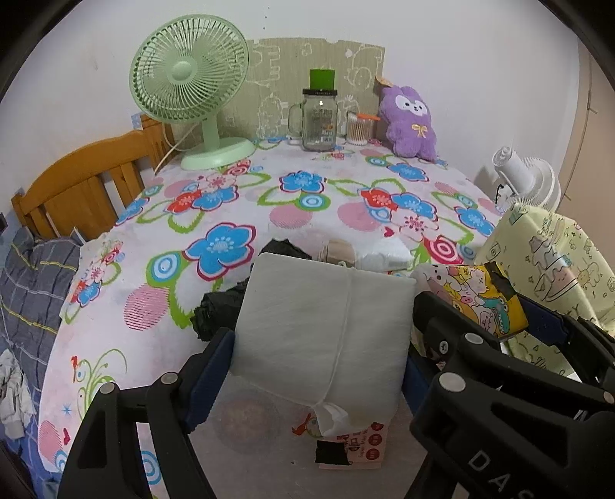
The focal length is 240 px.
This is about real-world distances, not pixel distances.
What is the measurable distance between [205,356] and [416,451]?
5.83 inches

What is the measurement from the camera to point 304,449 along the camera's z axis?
119mm

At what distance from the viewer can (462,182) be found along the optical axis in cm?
41.2

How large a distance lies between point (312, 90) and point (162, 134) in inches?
15.37

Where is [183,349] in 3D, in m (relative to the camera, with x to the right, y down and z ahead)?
(-0.103, 0.066, 0.164)

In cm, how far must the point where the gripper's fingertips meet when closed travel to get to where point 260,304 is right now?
3.5

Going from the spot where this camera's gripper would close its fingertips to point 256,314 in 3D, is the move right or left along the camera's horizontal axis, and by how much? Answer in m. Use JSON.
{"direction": "left", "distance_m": 0.025}

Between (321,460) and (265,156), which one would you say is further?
(265,156)

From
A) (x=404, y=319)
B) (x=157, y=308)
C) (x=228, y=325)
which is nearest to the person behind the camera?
(x=404, y=319)

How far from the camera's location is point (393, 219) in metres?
0.29

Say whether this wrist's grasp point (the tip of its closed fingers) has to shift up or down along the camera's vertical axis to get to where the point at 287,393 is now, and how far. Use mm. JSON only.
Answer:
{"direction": "down", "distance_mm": 23}

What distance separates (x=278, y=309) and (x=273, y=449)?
0.323ft

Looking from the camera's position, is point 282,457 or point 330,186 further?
point 330,186

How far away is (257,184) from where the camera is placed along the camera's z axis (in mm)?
352

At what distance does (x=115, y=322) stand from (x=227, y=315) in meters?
0.14

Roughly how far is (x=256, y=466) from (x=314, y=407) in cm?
7.4

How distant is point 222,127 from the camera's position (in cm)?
50.9

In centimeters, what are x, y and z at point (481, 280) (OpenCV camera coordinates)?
(10.0, 0.7, 11.2)

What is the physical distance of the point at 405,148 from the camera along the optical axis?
18.05 inches

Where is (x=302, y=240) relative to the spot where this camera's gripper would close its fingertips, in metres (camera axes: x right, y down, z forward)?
(-0.008, -0.065, 0.126)

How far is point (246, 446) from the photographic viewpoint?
11.8 cm

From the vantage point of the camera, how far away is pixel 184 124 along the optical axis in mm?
478

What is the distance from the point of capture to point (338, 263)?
0.697 feet

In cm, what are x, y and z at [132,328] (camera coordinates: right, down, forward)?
(-16.8, 5.7, 17.2)

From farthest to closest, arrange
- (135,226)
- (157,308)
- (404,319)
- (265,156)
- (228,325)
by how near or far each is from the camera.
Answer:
(265,156)
(135,226)
(157,308)
(228,325)
(404,319)

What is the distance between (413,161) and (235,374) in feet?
1.76

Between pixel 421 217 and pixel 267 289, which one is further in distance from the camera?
pixel 421 217
